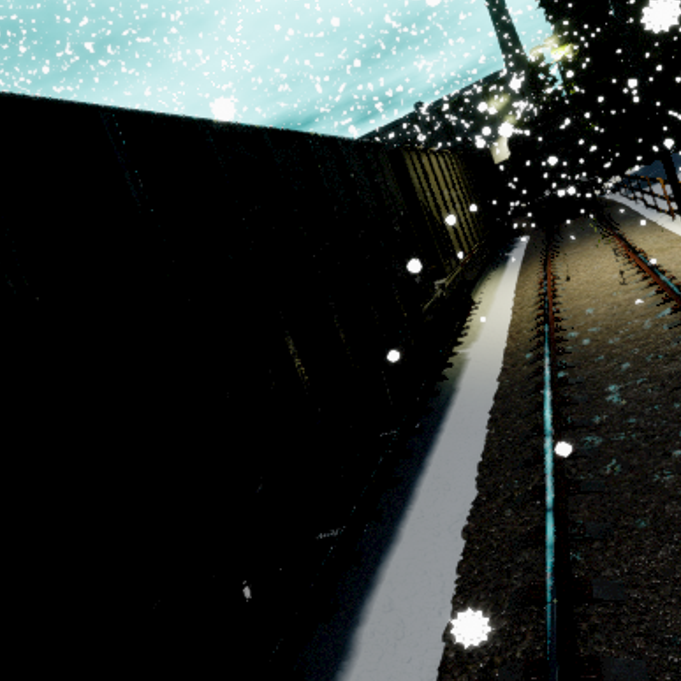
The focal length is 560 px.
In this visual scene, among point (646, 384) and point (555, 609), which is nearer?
point (555, 609)

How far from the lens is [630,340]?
338 inches

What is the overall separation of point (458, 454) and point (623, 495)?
2.32m

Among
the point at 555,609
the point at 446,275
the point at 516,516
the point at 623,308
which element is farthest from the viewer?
the point at 446,275

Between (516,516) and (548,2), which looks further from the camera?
(548,2)

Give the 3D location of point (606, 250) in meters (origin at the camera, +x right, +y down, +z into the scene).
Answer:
(7.54, -2.59, 16.12)

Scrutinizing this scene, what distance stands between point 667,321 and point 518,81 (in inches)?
218

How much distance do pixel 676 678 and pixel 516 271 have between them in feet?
54.7

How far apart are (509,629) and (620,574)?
2.91 ft

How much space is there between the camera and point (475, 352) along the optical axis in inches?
437

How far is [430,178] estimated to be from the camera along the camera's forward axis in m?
13.2

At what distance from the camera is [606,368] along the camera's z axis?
7.91 meters

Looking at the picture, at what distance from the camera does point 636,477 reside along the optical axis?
17.2 feet

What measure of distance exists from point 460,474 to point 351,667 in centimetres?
286

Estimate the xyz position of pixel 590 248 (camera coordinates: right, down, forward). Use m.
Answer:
(7.66, -2.85, 17.37)

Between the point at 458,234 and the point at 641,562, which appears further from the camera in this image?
the point at 458,234

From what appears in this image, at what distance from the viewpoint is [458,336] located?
1260cm

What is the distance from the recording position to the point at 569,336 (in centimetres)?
976

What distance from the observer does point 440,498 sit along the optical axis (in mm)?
6257

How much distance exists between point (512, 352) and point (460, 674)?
7146 millimetres

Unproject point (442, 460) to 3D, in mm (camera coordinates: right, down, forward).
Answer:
(1259, 1447, 7097)

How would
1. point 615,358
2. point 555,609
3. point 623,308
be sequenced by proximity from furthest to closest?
point 623,308 > point 615,358 > point 555,609

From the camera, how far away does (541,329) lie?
35.5 feet
